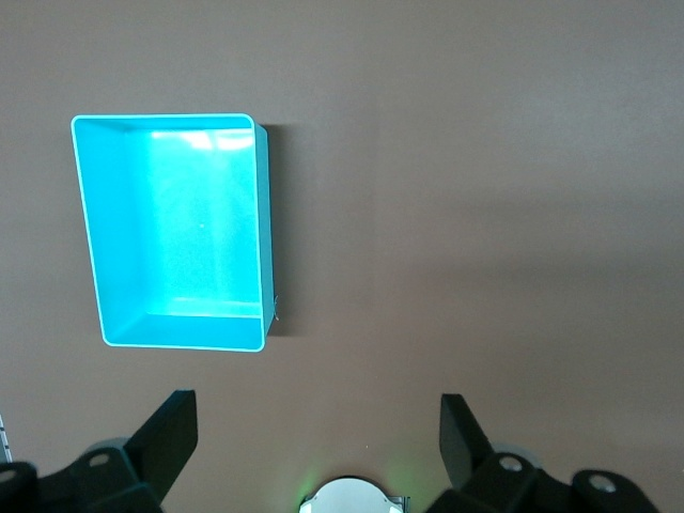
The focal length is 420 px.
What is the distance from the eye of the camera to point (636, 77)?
0.559 m

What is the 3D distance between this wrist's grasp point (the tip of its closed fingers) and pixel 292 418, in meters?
0.601

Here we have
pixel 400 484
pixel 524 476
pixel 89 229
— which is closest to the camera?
pixel 524 476

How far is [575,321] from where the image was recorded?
0.646 metres

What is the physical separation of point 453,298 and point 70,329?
64.9cm

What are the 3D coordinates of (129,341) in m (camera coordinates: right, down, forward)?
(-0.315, 0.117, 0.601)

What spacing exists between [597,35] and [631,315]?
1.348ft

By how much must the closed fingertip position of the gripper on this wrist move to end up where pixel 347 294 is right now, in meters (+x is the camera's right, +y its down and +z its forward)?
(0.014, -0.009, 0.495)

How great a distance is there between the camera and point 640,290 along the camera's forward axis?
2.060 feet

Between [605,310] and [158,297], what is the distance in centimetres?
71.6

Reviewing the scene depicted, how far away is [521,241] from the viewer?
62.2 cm

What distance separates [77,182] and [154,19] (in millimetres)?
272

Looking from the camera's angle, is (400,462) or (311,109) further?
(400,462)

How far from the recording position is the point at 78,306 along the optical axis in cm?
69.5

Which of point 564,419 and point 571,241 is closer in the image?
point 571,241

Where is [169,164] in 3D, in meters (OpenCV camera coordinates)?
(-0.269, -0.148, 0.630)

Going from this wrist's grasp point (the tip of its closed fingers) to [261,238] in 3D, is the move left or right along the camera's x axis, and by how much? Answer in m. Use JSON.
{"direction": "left", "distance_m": 0.107}

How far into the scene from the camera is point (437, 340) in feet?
2.192

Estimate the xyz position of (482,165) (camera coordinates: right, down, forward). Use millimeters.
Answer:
(199, -139, 599)

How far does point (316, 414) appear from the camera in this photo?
28.16 inches

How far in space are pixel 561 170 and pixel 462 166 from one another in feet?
0.468

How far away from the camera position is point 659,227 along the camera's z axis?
0.604 meters

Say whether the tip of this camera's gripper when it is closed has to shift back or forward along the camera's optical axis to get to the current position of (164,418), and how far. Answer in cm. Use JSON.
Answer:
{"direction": "back", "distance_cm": 3.6}

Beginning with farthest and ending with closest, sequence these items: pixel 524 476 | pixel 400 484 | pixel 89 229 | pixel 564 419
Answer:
1. pixel 400 484
2. pixel 564 419
3. pixel 89 229
4. pixel 524 476

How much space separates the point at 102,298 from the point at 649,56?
82.6 cm

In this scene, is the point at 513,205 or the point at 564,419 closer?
the point at 513,205

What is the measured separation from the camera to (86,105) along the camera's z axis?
0.615m
